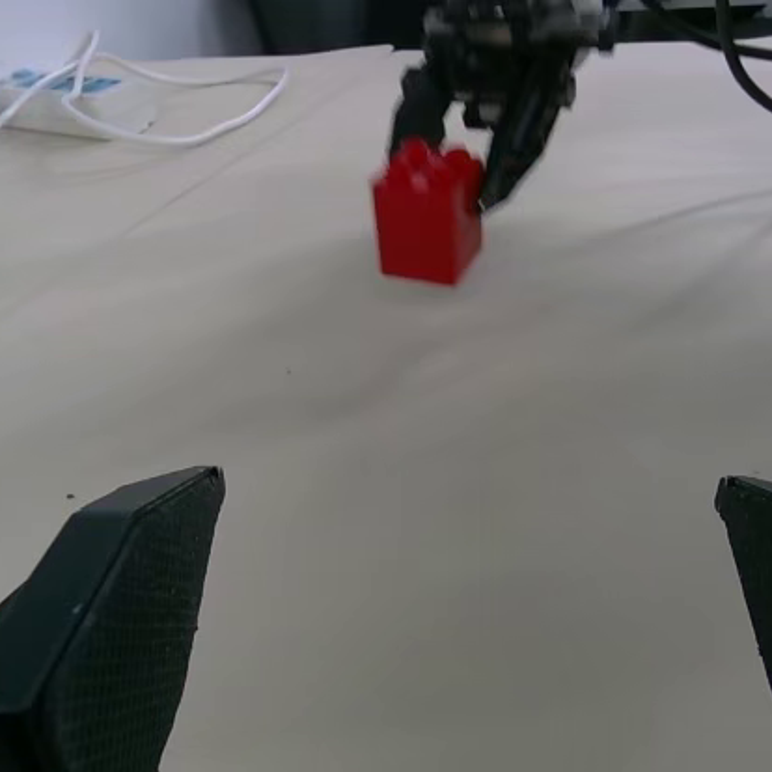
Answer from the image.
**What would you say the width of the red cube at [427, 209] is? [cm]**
5.0

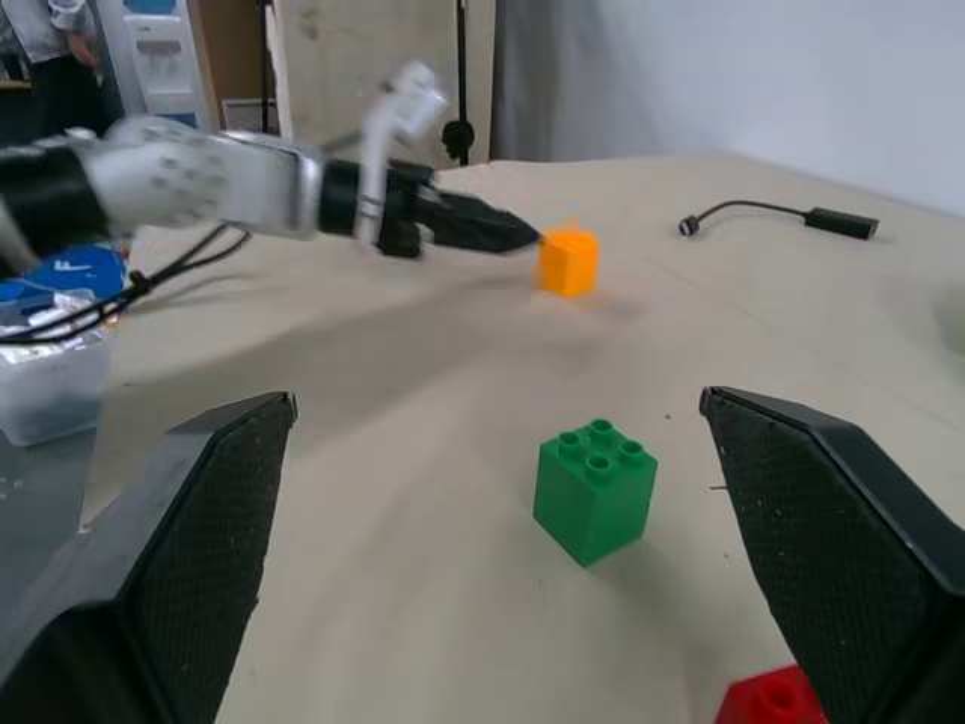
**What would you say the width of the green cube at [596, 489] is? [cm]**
5.3

